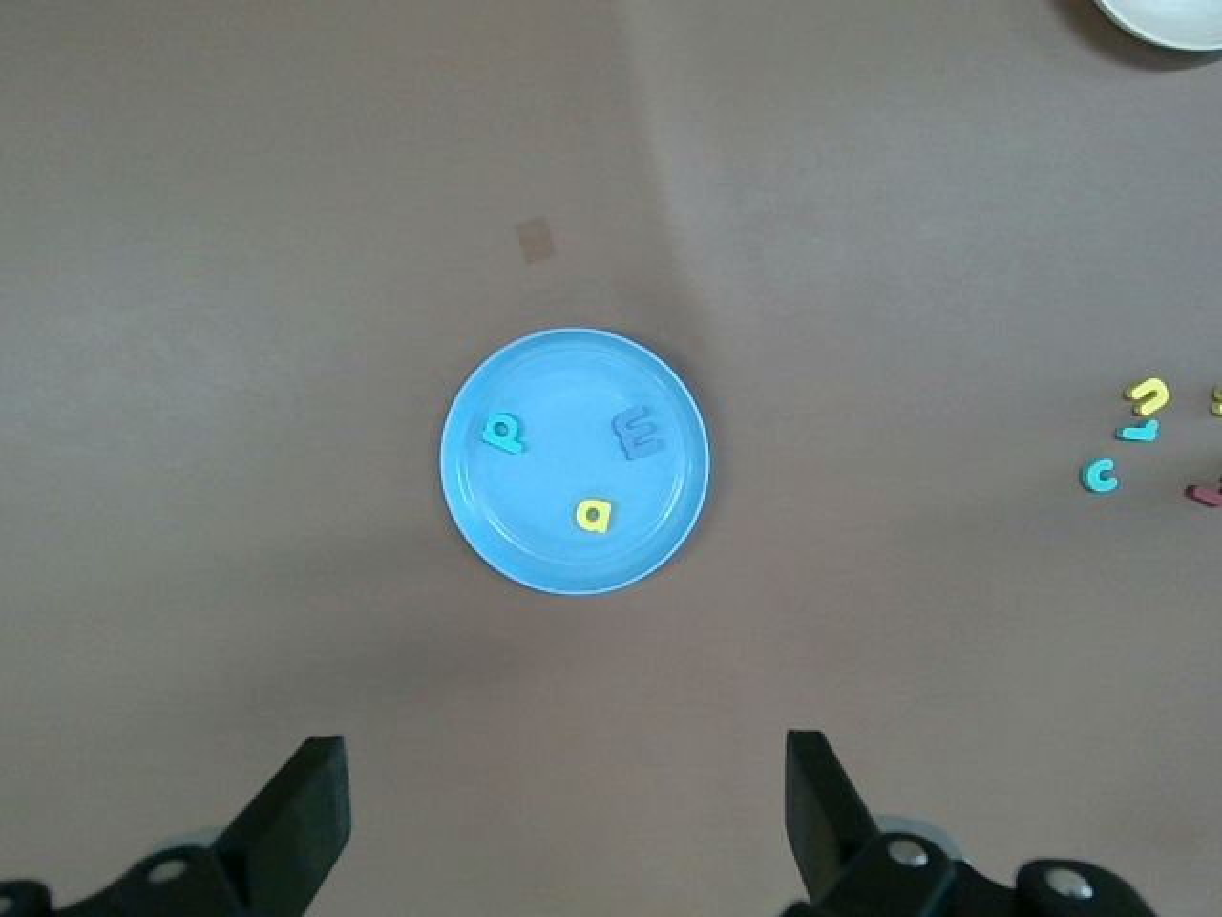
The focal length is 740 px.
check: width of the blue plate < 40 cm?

Yes

